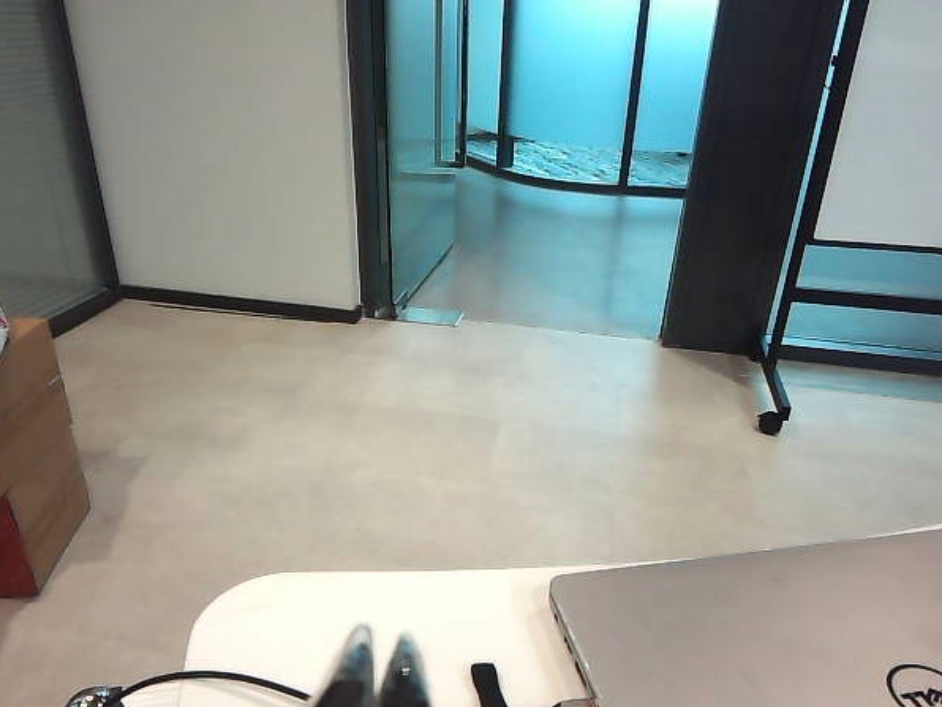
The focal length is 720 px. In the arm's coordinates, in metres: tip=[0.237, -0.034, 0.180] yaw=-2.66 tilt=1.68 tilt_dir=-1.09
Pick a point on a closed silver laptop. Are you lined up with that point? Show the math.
Closed silver laptop: at (768, 635)
Spot straight below the gripper: below the picture
Offset right in the picture ≈ 0.178 m
Offset up in the picture ≈ 0.232 m
Picture right, in the arm's axes = (cos(yaw), sin(yaw)) = (cos(-2.66), sin(-2.66)) = (-0.886, -0.463)
Picture up, in the arm's axes = (-sin(yaw), cos(yaw)) = (0.463, -0.886)
Move = offset right × picture right + offset up × picture up = 0.178 × (-0.886, -0.463) + 0.232 × (0.463, -0.886) = (-0.050, -0.288) m
Target = tip + move = (0.237, -0.034) + (-0.050, -0.288) = (0.187, -0.322) m
Distance to move = √((-0.050)² + (-0.288)²) = 0.292 m
Lined up (within 0.02 m)? 0.292 ≥ 0.02, so no
